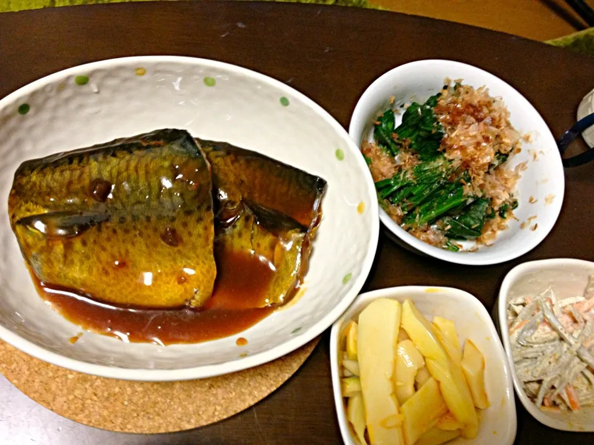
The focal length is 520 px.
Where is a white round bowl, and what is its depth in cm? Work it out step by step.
Location: (521, 119)
Edges: (393, 69), (549, 230)
Apparent size = sqrt((549 - 393)^2 + (230 - 69)^2) = 224 px
Actual size ≈ 13.6 cm
Distance from the camera = focal length * actual size / apparent size = 520 * 13.6 / 224 = 31.6 cm
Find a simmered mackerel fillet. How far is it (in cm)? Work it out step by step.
Location: (120, 220)
Edges: (8, 207), (213, 232)
Apparent size = sqrt((213 - 8)^2 + (232 - 207)^2) = 207 px
Actual size ≈ 10.4 cm
Distance from the camera = focal length * actual size / apparent size = 520 * 10.4 / 207 = 26.1 cm
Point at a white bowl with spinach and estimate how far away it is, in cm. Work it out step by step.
Location: (458, 162)
Edges: (377, 80), (538, 243)
Apparent size = sqrt((538 - 377)^2 + (243 - 80)^2) = 229 px
Actual size ≈ 14.0 cm
Distance from the camera = focal length * actual size / apparent size = 520 * 14.0 / 229 = 31.8 cm
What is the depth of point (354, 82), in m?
0.33
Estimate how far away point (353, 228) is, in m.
0.28
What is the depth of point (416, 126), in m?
0.33
